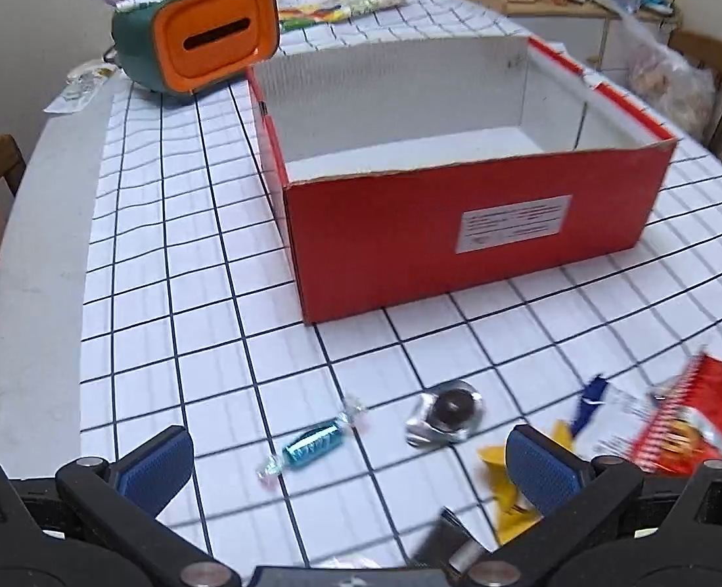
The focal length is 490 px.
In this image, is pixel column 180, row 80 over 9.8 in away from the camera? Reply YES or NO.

YES.

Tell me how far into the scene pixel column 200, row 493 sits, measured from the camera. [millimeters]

246 mm.

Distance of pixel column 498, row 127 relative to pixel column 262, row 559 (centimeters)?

46.5 cm.

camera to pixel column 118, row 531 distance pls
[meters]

0.065 m.

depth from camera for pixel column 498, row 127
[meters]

0.498 m.

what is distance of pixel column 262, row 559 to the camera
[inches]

8.7 in.

